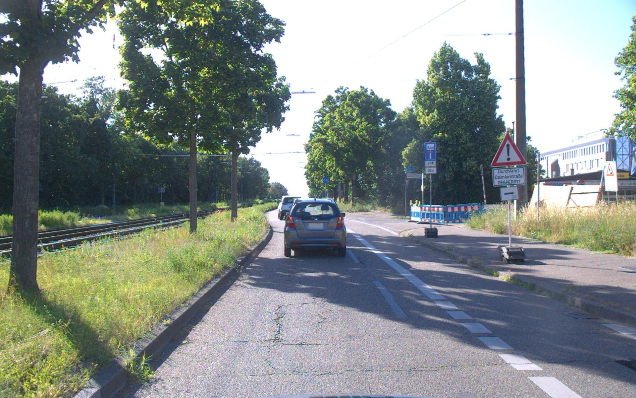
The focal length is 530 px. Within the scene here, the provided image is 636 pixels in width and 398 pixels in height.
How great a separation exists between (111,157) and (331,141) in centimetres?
2635

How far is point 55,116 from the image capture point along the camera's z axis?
5019 cm

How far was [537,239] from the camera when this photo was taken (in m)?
17.5

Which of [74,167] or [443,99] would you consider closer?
[443,99]

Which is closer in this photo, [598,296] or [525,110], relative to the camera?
[598,296]

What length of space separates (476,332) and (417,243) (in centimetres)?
1265

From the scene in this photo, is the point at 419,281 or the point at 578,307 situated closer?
the point at 578,307

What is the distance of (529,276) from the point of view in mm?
10266

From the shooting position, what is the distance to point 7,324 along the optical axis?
16.9ft

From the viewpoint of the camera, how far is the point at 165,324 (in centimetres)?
595

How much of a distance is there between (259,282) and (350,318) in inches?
129

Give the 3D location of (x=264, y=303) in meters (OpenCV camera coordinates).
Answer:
(-0.86, 1.52, 7.90)

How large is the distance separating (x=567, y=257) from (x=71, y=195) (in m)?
60.2

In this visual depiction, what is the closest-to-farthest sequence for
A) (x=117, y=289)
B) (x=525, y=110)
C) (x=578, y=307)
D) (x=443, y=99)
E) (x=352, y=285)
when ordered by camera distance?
(x=117, y=289) → (x=578, y=307) → (x=352, y=285) → (x=525, y=110) → (x=443, y=99)

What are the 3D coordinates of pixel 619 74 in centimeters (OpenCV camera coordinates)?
(1666, -648, 3004)

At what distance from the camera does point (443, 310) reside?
298 inches

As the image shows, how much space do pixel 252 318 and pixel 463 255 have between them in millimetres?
8630

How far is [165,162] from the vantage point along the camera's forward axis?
7569cm

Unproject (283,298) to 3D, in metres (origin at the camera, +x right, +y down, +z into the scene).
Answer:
(-0.62, 1.53, 8.34)

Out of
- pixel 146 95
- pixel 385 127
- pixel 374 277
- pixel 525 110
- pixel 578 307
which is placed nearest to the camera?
pixel 578 307

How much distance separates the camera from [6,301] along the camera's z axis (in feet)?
21.0

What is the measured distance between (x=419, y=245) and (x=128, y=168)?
6387cm

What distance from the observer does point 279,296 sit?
28.0 feet
